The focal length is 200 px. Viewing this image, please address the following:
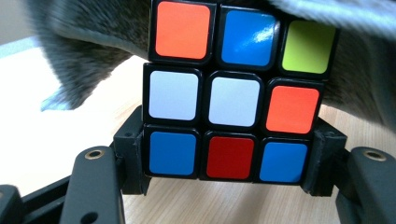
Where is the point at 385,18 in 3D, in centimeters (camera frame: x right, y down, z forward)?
(6.3, -3.2, 6.8)

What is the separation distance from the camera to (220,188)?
0.580 feet

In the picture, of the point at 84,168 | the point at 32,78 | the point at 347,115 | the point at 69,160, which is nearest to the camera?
the point at 84,168

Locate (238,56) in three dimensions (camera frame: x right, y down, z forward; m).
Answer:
(0.014, -0.019, 0.070)

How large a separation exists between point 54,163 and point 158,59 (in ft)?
0.625

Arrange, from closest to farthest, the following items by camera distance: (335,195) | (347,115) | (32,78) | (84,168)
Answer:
(84,168), (335,195), (347,115), (32,78)

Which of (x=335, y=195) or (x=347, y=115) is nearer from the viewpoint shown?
(x=335, y=195)

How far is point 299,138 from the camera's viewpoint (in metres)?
0.078

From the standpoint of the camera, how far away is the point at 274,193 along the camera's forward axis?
6.83 inches

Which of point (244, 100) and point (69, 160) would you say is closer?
point (244, 100)

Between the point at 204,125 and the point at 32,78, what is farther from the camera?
the point at 32,78

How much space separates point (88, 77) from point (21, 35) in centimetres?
162.2

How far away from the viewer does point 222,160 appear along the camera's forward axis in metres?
0.079

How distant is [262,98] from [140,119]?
51 mm

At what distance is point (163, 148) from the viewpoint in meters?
0.078

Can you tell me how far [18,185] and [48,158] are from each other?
30 mm

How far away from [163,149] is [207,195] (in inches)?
4.39

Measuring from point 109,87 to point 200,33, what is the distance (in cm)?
26.0

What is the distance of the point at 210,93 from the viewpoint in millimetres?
74

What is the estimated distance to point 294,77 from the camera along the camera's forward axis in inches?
2.86

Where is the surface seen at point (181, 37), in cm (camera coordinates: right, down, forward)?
(-0.5, -2.5, 6.8)

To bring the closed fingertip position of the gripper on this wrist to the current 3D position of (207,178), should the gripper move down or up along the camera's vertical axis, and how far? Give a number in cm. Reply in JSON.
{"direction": "down", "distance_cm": 1.9}

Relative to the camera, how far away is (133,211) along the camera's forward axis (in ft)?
0.531

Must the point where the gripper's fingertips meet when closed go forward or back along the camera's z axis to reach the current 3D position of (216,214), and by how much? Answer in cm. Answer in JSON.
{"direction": "forward", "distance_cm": 4.7}

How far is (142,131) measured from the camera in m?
0.079

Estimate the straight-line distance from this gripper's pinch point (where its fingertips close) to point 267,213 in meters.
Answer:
0.099

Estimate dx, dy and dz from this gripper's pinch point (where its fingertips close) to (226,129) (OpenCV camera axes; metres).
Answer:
(0.001, -0.001, -0.037)
